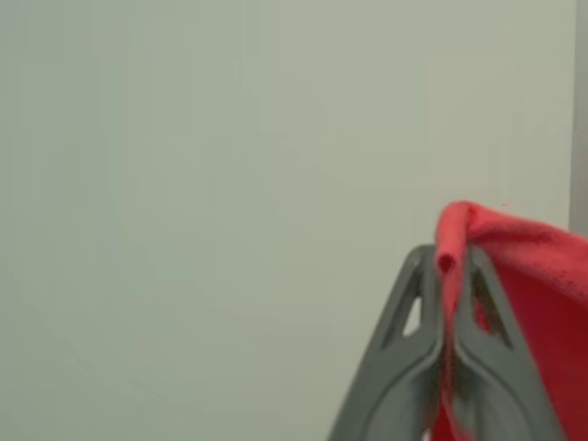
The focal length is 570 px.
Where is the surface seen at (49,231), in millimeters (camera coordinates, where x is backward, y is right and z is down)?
(-496, -187, 9)

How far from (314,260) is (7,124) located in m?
0.25

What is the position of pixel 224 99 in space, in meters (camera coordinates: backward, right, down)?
(-0.448, -0.049, -0.090)

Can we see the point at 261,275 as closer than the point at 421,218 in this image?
No

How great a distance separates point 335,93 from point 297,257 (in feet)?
0.43

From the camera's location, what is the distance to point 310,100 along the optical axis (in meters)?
0.44

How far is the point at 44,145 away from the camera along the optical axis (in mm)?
480

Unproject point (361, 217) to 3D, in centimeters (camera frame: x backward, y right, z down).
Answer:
(-45.0, 5.4, -0.2)

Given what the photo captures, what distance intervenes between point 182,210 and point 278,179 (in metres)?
0.08

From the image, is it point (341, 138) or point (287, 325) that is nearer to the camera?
point (341, 138)

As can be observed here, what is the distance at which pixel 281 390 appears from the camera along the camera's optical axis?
0.49 m

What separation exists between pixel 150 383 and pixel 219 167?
197 millimetres

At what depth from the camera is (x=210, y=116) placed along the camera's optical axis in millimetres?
453

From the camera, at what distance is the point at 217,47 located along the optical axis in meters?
0.44

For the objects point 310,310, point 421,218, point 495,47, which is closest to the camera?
point 495,47

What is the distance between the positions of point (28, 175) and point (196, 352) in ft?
0.62

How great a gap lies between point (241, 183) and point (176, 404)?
20.2 cm

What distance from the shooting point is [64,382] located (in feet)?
1.73

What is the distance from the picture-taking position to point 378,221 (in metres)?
0.45

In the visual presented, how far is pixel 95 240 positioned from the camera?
49.2cm

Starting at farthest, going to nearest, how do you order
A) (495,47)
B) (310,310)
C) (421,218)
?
(310,310) > (421,218) > (495,47)

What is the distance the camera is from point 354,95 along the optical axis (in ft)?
1.41

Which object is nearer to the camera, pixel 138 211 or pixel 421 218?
pixel 421 218
